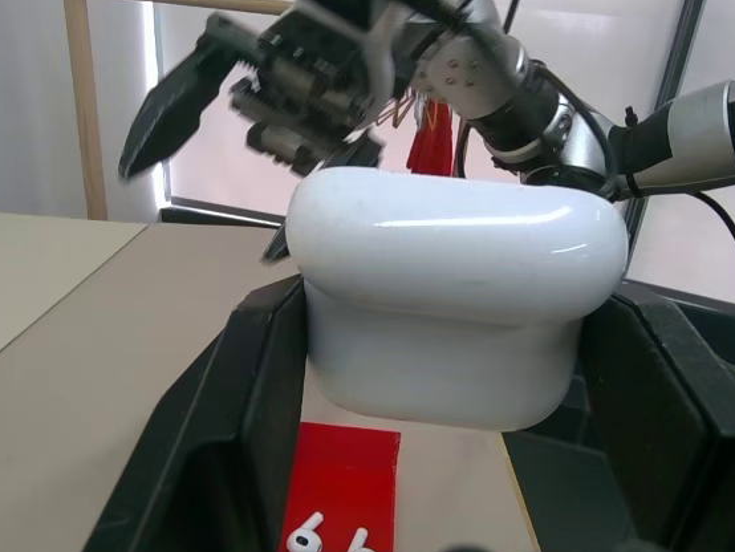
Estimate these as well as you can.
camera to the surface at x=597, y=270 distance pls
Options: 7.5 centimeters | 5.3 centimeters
7.5 centimeters

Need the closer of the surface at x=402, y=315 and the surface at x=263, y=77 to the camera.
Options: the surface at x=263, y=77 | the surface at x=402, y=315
the surface at x=402, y=315

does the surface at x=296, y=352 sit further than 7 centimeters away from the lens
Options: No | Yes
Yes

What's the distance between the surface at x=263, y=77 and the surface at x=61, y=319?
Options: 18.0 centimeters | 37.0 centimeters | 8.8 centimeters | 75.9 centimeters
37.0 centimeters

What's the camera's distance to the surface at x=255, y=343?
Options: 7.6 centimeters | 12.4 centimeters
7.6 centimeters

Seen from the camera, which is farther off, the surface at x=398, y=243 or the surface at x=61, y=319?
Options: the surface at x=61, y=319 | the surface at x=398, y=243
the surface at x=61, y=319

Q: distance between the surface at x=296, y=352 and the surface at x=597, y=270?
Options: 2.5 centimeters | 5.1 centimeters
5.1 centimeters

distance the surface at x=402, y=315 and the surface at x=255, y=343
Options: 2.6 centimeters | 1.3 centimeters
2.6 centimeters

